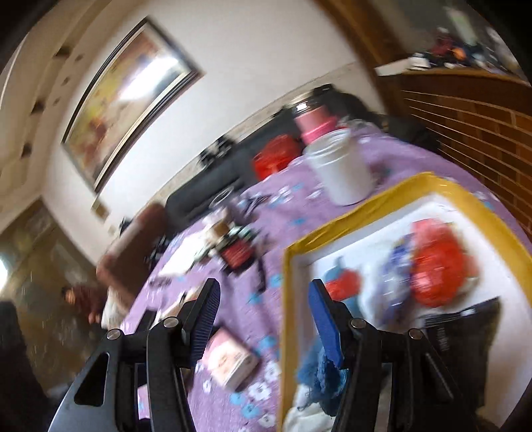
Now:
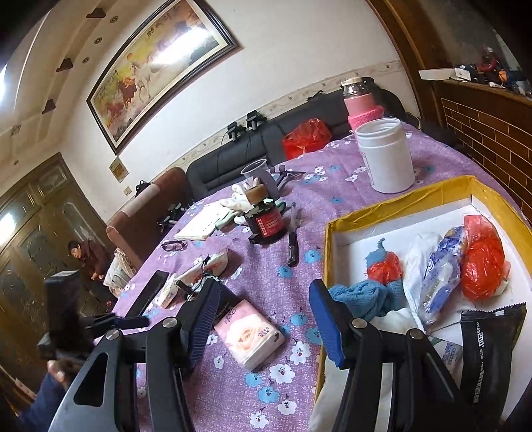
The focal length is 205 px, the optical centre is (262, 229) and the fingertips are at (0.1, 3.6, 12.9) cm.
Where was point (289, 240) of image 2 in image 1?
[257, 267]
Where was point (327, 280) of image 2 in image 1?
[284, 305]
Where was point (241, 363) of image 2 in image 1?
[222, 386]
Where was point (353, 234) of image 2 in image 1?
[313, 254]
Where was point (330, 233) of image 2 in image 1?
[289, 257]
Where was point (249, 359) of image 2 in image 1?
[228, 382]
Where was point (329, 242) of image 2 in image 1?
[289, 266]
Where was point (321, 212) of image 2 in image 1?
[286, 235]
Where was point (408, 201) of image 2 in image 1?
[365, 212]
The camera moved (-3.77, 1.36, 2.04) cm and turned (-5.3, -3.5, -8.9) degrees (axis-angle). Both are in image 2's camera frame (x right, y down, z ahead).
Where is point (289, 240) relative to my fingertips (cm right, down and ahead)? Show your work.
Match in image 1: (257, 267)
Lens distortion: small
With the camera's turn undone = (257, 267) rotated by (5.3, 3.5, 8.9) degrees = (265, 247)
Parallax in x = 265 - 289 = -24 px
Pixels from centre = 265 - 262 = 3 px
Depth = (focal length × move right - pixels from centre × move ahead) / parallax = (205 × (-3.77) - 3 × 2.04) / (-24) = (-772.85 - 6.12) / (-24) = -778.97 / (-24) = 32.5 cm
Right of the camera = (x - centre x) × depth / focal length = (289 - 262) × 32.5 / 205 = 4.3 cm
Down from the camera = (y - centre y) × depth / focal length = (240 - 229) × 32.5 / 205 = 1.7 cm
From the fingertips = (right, down, depth) - fingertips = (4.3, 1.7, 32.5) - (0.1, 3.6, 12.9) = (4.2, -1.9, 19.6) cm
Would the fingertips close on that exact spot? no
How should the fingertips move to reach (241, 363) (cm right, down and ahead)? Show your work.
Match in image 1: (222, 386)
Lens distortion: too large to triangulate
Depth by eye ≈ 17.7 cm
Right of the camera ≈ -2.2 cm
Down from the camera ≈ 13.8 cm
From the fingertips = (right, down, depth) - fingertips = (-2.2, 13.8, 17.7) - (0.1, 3.6, 12.9) = (-2.3, 10.2, 4.8) cm
Would the fingertips close on that exact spot? no
